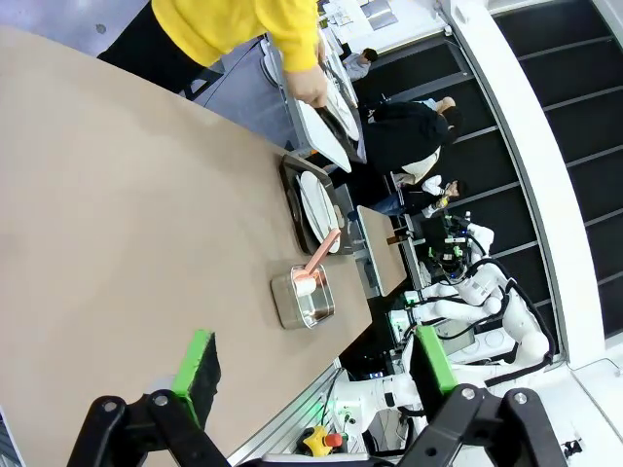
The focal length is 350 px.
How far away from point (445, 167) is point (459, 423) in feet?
15.267

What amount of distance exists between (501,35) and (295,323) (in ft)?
15.588

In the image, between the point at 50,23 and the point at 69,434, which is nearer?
the point at 69,434

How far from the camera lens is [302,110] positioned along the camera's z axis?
1.346 metres

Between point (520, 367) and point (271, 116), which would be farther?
point (271, 116)

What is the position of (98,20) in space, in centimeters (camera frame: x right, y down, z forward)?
(-110.4, -114.1, 136.1)

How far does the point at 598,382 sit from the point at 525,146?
2837 mm

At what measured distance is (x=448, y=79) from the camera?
163.01 inches

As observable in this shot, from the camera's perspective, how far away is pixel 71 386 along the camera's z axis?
0.266 m

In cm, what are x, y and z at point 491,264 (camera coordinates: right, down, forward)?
(67.9, 9.4, 121.0)

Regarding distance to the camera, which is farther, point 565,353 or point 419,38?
point 419,38

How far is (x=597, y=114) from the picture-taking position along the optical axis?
3128 millimetres

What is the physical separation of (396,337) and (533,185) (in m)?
2.795

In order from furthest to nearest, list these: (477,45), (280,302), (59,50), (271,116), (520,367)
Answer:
(477,45), (271,116), (520,367), (280,302), (59,50)

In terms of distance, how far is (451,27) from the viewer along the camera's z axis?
12.936 ft

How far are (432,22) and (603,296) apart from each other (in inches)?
164.27

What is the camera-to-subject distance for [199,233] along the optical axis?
0.534m

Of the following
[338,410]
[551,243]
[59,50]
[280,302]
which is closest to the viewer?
[59,50]

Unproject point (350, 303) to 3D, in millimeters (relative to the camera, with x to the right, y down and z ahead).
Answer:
(128, 201, 1096)

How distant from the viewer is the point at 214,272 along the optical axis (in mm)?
539

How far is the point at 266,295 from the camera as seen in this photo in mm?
660

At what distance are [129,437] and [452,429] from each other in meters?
0.093

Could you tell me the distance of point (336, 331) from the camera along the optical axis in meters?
0.912
